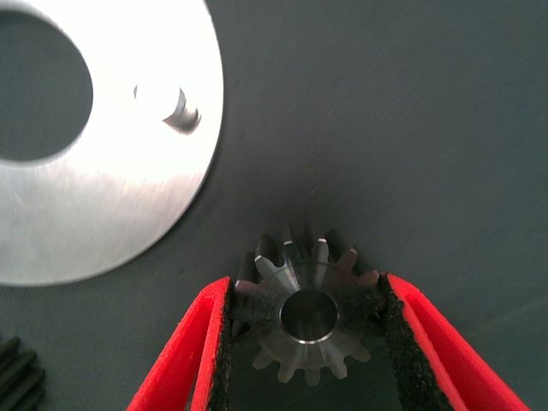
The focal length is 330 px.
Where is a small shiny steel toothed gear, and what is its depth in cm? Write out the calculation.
Pixel: (309, 303)
Endpoints: (235, 297), (380, 313)
Size in the image = sqrt((380 - 235)^2 + (313 - 297)^2) = 146 px
Actual size: about 3.9 cm
Distance = focal length * actual size / size in the image = 330 * 3.9 / 146 = 8.8 cm
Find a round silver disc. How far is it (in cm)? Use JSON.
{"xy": [82, 209], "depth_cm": 11.6}
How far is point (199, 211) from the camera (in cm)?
12.6
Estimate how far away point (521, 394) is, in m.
0.15
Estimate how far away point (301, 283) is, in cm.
8.5
